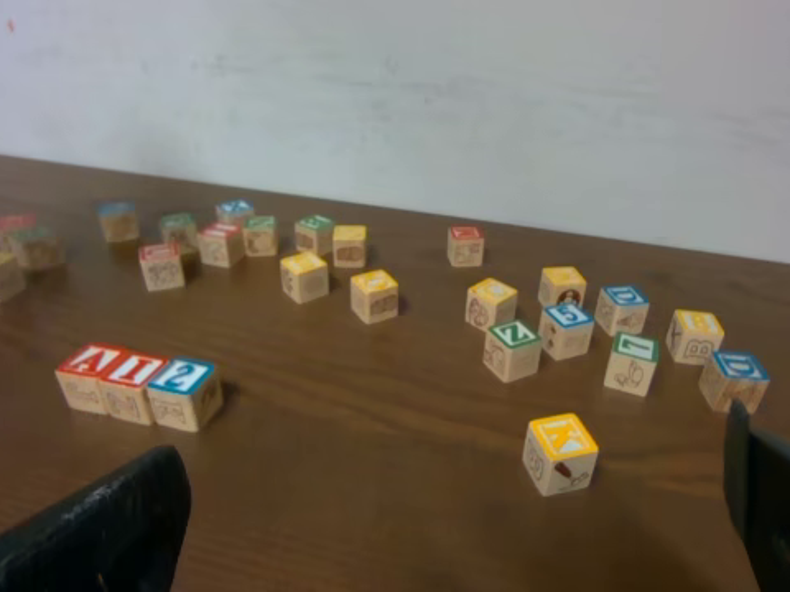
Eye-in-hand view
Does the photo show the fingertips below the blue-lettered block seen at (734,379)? Yes.
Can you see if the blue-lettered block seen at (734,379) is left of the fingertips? No.
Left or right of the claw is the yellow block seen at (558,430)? Aligning the TCP with the yellow block seen at (558,430) requires a shift to the right.
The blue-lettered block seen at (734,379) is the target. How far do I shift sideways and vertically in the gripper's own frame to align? The sideways and vertical offset from the gripper's axis to the blue-lettered block seen at (734,379) is 19.1 cm to the right and 12.7 cm down.
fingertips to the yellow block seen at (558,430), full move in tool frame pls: In the gripper's own frame, the offset from the fingertips to the yellow block seen at (558,430) is 6.3 cm to the right, 12.5 cm down and 17.2 cm forward.
